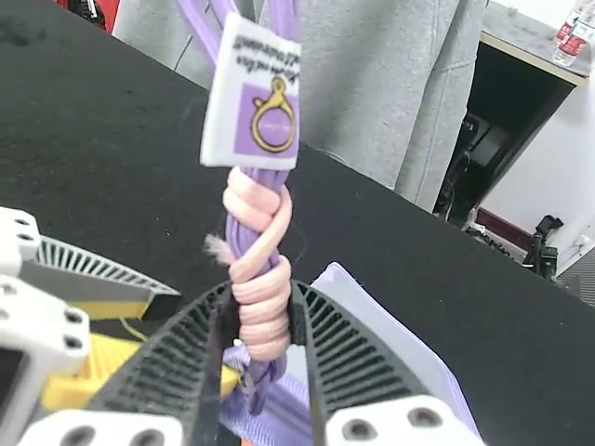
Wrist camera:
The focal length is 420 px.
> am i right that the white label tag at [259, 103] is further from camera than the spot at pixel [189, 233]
nope
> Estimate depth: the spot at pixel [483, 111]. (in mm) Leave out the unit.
1430
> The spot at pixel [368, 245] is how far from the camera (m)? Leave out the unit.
0.385
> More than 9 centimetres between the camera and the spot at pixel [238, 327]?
yep
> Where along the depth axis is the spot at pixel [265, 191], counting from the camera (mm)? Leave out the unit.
106
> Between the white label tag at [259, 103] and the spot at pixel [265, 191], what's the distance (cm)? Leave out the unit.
2.2
